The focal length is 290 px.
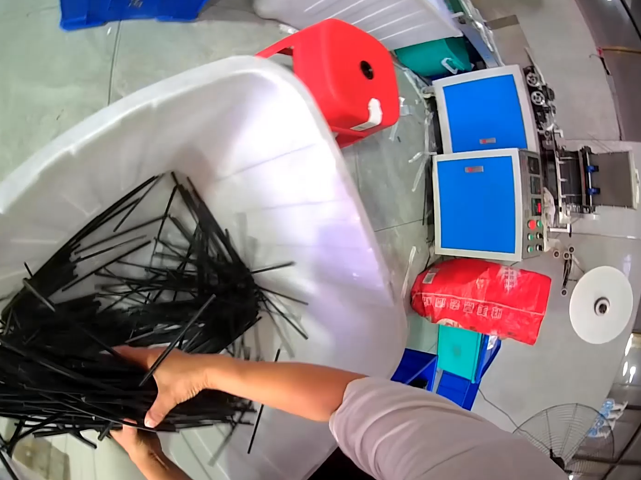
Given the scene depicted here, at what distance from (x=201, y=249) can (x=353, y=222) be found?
1.353 ft

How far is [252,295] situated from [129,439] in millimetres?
481

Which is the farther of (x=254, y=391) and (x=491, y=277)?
(x=491, y=277)

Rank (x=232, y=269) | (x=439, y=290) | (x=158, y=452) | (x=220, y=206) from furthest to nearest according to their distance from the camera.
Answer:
(x=439, y=290) > (x=232, y=269) > (x=220, y=206) > (x=158, y=452)

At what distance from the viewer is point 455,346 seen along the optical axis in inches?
56.56

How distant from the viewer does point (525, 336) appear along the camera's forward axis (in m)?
0.947

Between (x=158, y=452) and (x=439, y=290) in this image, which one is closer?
(x=158, y=452)

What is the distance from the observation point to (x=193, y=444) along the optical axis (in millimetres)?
421

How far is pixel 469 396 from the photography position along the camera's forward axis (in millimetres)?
1525

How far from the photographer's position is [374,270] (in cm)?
40.7

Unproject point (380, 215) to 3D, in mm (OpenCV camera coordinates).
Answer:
(245, -100, 1136)

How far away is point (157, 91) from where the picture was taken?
195 millimetres

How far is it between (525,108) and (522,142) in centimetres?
15.7

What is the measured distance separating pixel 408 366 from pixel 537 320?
0.609 m

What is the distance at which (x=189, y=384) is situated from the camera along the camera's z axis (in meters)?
0.265

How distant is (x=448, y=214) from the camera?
1.140 metres

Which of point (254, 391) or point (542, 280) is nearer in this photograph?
point (254, 391)

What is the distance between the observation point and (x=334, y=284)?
0.503 m

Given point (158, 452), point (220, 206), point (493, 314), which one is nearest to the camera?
point (158, 452)

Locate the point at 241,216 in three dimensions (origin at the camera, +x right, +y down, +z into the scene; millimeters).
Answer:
(-159, -47, 557)

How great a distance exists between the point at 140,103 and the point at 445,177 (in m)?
1.169

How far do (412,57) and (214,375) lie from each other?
1.508m

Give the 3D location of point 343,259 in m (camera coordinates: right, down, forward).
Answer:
(0.035, 0.030, 0.440)
